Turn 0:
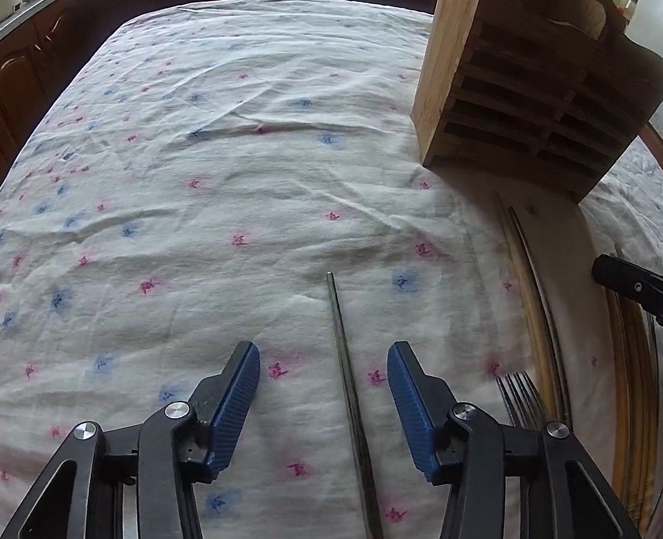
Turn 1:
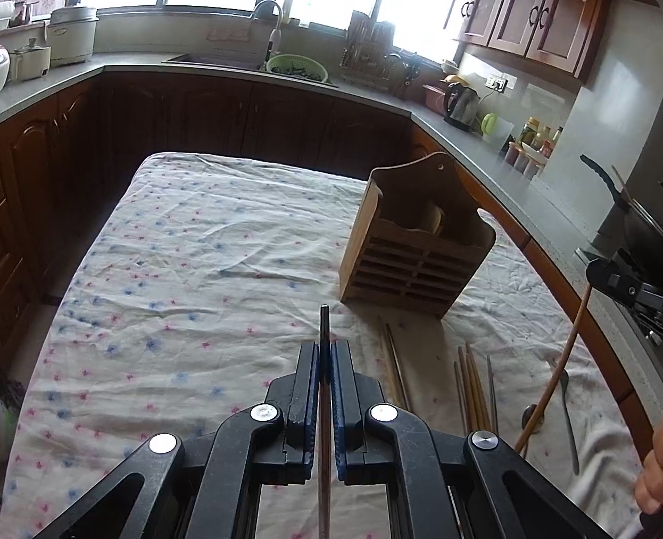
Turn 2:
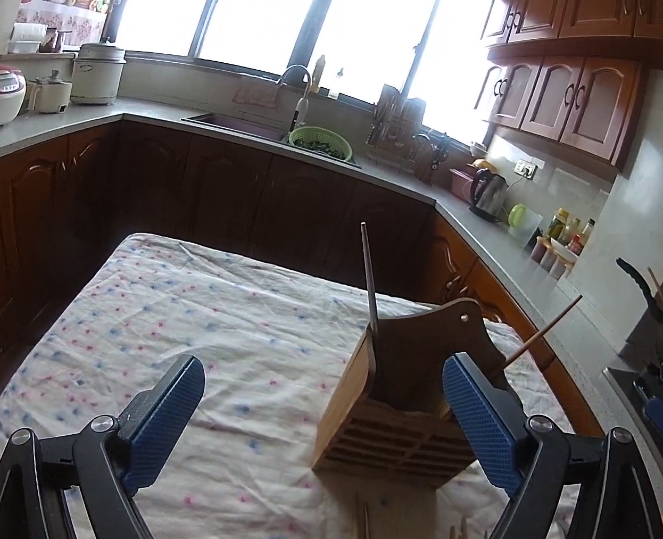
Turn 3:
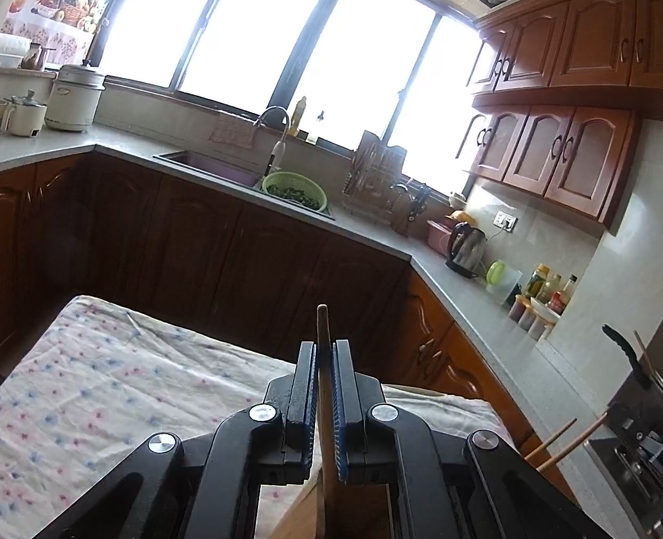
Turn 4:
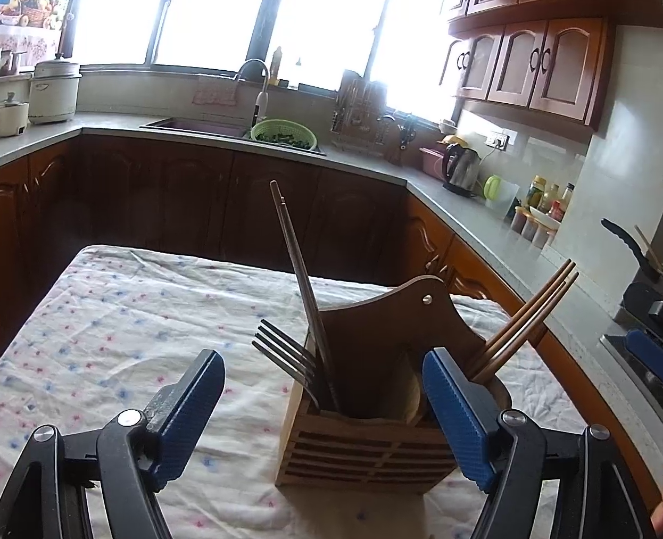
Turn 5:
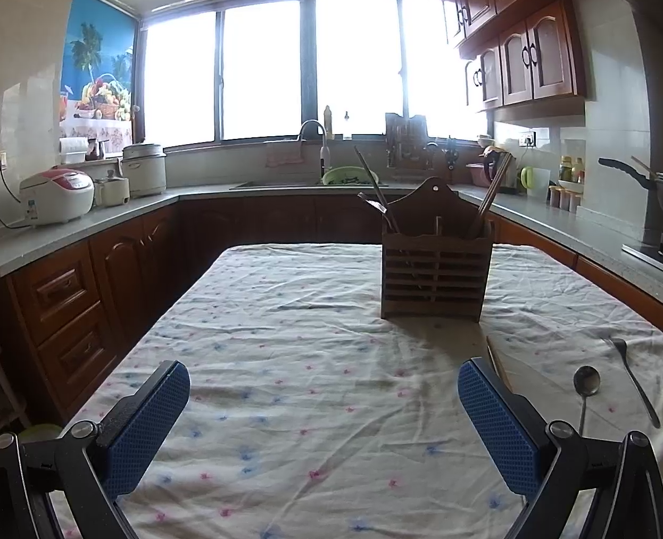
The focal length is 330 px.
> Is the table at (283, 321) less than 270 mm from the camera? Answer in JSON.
{"answer": false}
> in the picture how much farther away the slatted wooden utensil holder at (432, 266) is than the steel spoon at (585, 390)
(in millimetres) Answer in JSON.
{"answer_mm": 155}
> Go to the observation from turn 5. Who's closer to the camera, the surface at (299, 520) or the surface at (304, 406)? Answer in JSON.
{"answer": "surface at (299, 520)"}
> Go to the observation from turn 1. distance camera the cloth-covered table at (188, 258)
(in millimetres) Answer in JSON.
{"answer_mm": 364}
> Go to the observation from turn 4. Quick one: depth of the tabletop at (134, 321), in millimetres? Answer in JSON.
{"answer_mm": 335}
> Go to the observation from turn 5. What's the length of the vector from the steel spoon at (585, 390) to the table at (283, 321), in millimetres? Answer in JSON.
{"answer_mm": 380}
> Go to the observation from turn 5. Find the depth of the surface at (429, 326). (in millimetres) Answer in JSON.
{"answer_mm": 411}
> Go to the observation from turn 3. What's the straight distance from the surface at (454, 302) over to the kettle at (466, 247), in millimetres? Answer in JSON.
{"answer_mm": 545}
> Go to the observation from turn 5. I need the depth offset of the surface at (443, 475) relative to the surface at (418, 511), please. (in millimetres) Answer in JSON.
{"answer_mm": 28}
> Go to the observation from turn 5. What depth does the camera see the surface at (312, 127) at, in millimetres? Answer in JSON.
{"answer_mm": 1990}
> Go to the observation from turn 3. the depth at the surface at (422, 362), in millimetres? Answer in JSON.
{"answer_mm": 1018}
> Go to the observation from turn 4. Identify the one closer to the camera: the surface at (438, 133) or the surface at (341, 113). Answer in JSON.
{"answer": "surface at (341, 113)"}
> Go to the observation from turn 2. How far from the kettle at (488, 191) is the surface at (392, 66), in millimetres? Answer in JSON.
{"answer_mm": 991}
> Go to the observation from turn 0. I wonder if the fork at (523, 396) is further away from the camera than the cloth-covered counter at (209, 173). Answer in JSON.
{"answer": false}
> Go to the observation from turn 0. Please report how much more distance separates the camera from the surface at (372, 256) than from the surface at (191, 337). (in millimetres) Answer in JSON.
{"answer_mm": 28}
